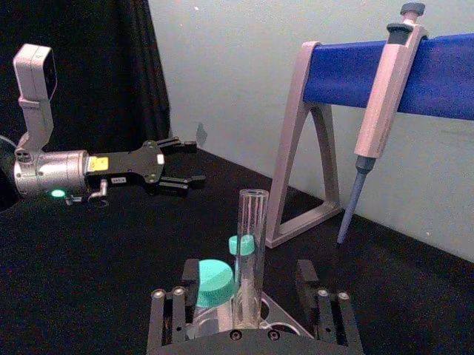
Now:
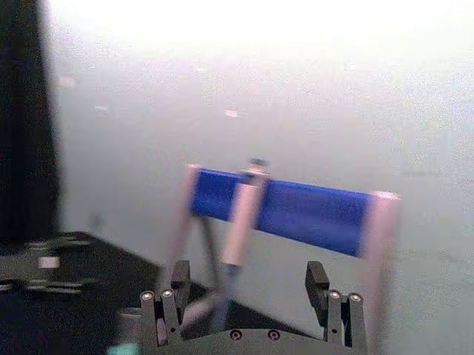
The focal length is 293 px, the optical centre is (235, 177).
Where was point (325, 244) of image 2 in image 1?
out of view
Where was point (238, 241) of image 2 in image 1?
[375, 127]
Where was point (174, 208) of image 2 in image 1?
[278, 112]
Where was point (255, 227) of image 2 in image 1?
[399, 109]
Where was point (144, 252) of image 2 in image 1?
[247, 162]
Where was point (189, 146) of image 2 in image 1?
[296, 31]
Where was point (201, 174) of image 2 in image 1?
[317, 52]
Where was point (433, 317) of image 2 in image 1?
out of view
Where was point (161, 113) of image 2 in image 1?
out of view
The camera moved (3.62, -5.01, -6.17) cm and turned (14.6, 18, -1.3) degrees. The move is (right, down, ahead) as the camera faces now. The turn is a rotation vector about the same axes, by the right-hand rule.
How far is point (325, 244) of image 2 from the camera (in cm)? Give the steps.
Same point in image 1: out of view, so can't triangulate
Estimated depth: about 32.6 cm
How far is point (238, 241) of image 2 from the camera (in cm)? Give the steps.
Same point in image 1: (375, 127)
Lens distortion: small
Without the rotation = (375, 127) rotated by (-14.6, -18, 1.3) degrees = (273, 206)
Shift in x = 273 - 238 = 35 px
Pixels from centre = 273 - 235 = 38 px
Depth = (focal length * move right - pixels from centre * move ahead) / shift = (293 * 3.62 - 38 * (-6.17)) / 35 = (1060.66 - (-234.46)) / 35 = 1295.12 / 35 = 37.0 cm
